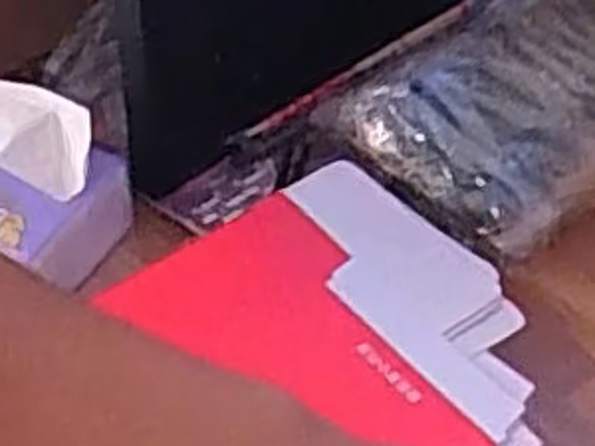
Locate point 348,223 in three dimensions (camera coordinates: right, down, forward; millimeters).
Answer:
(25, 0, 608)

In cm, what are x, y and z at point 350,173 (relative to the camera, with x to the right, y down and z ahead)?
(2.8, -2.7, 63.8)

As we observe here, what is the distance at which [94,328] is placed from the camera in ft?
0.970

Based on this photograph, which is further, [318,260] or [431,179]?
[431,179]

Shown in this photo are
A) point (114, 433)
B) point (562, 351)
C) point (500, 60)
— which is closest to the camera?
point (114, 433)

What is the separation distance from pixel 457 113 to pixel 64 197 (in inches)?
9.06

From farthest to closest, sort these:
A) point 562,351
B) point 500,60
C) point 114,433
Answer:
1. point 500,60
2. point 562,351
3. point 114,433

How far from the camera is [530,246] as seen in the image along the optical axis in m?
0.668

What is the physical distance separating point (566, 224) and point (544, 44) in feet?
0.385

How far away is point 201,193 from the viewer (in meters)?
0.711

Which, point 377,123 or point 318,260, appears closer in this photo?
point 318,260

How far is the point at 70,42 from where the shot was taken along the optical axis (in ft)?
2.421

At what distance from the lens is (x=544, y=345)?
25.13 inches

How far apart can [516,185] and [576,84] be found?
0.301 feet

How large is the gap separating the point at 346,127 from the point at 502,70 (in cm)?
10.0

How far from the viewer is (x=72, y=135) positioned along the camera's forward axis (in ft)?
2.069

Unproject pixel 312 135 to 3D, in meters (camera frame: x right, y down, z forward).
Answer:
(0.009, -0.053, 0.719)

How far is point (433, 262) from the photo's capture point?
23.75 inches

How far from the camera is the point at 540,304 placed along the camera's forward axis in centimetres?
65.1

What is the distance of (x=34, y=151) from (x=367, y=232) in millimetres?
191

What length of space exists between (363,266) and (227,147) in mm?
165

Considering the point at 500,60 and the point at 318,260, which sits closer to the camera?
the point at 318,260

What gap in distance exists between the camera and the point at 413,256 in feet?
1.986
